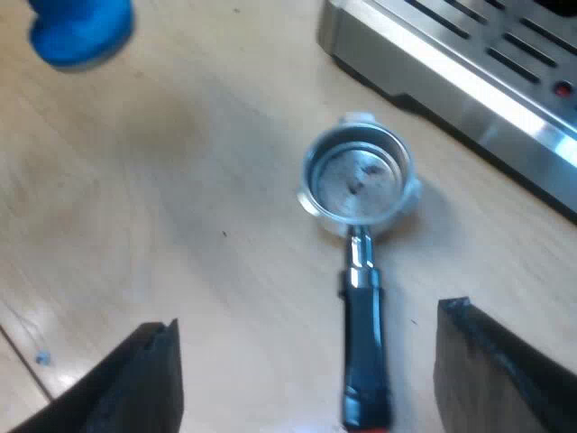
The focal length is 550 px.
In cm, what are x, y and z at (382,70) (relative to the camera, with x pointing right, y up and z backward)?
(5.5, 10.0, -35.5)

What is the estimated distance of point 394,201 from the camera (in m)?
0.291

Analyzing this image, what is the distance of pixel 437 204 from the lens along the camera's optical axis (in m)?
0.346

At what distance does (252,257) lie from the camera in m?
0.343

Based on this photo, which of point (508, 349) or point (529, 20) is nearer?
point (508, 349)

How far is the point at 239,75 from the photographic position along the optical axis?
1.327 ft

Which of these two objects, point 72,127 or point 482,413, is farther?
point 72,127

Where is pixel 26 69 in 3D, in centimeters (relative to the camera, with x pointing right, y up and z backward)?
(-20.7, 12.1, -42.6)

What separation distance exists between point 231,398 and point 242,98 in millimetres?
206

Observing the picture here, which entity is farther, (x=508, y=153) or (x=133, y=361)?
(x=508, y=153)

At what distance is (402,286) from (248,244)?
9.9 centimetres

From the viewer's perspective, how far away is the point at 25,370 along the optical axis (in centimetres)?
32.7

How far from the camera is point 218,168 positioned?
37.3cm

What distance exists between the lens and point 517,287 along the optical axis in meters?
0.320

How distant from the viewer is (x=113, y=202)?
369mm

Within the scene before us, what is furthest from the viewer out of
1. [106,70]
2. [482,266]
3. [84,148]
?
[106,70]

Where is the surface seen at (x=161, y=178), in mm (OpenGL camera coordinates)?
(-91, 33, -373)

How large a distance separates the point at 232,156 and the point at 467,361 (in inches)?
11.56

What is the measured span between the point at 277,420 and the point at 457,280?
13.1 centimetres

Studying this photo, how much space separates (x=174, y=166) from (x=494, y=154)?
206 mm

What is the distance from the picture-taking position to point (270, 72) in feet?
1.321

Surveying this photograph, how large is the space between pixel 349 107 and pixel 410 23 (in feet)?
0.231

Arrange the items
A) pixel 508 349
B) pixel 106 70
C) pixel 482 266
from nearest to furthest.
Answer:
pixel 508 349 < pixel 482 266 < pixel 106 70
